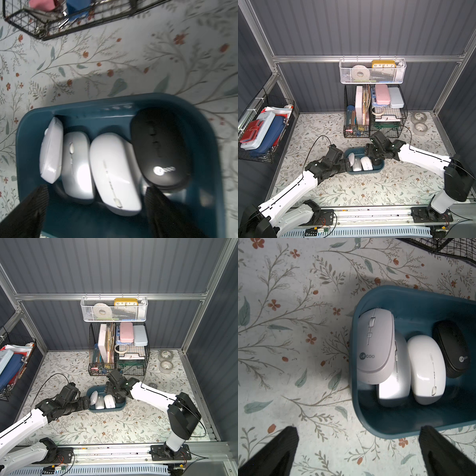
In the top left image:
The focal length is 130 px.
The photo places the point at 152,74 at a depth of twenty centimetres.
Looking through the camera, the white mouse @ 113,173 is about eighteen centimetres away.
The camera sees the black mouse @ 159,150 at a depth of seventeen centimetres.
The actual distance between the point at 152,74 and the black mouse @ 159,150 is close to ten centimetres.
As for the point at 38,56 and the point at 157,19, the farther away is the point at 38,56.
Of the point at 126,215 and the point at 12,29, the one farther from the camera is the point at 12,29.
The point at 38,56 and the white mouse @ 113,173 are twenty-five centimetres apart.
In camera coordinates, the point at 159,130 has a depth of seventeen centimetres.
